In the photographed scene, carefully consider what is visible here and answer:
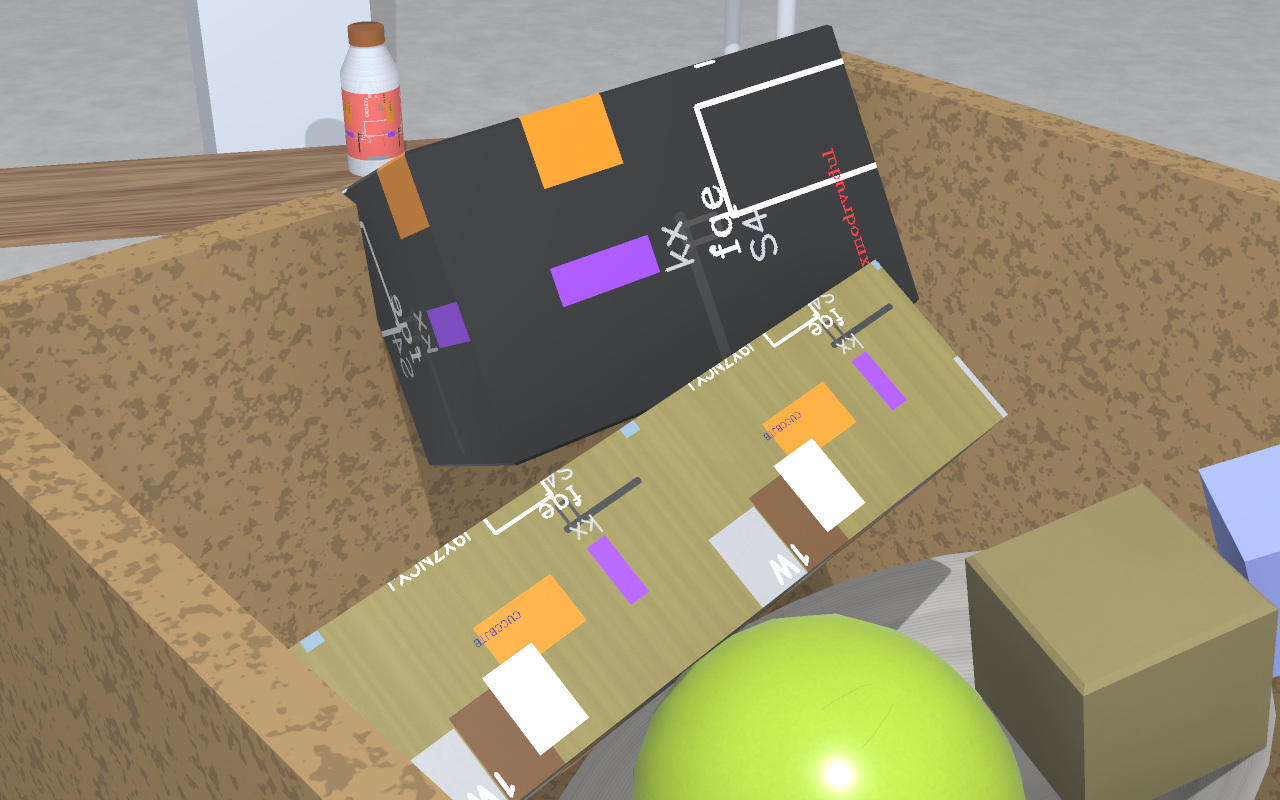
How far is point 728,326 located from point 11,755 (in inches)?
7.38

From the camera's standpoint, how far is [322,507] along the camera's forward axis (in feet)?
1.35

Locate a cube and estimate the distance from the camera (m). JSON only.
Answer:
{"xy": [1121, 650], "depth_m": 0.299}

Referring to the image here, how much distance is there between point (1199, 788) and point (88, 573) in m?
0.23

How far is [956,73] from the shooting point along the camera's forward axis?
10.547 ft

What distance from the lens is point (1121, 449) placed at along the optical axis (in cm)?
44.9

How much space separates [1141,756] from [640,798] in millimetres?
99

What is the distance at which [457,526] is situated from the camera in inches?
17.65

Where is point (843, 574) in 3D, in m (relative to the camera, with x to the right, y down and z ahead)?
(0.072, 0.062, 0.559)

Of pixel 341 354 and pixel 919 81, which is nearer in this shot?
pixel 341 354

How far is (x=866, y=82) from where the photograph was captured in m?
0.48

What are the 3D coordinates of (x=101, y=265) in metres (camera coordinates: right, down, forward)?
(-0.120, -0.030, 0.352)

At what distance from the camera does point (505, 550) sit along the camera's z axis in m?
0.32

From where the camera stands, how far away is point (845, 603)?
454mm

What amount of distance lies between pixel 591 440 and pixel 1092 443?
5.77 inches

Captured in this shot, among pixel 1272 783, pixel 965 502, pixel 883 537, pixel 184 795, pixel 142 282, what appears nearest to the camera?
pixel 184 795

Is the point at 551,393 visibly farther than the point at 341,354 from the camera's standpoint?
No

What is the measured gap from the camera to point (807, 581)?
0.58m
